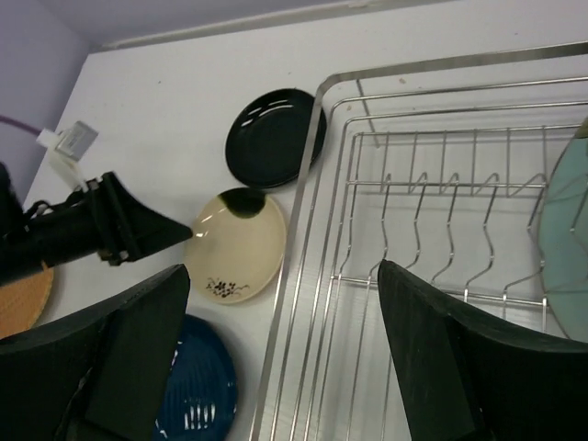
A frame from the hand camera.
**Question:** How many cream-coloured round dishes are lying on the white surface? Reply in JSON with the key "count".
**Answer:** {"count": 1}

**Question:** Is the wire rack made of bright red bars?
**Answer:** No, its bars are a silvery metal colour.

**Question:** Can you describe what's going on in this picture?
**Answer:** A metal wire dish rack stands on a white surface, with round, plate-like dishes in dark, cream and pale green colours lying beside it or standing in it. Two dark gripper fingers reach in from the bottom of the view, and another dark mechanical gripper is visible on the left.

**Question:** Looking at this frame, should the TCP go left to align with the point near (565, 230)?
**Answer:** Nope

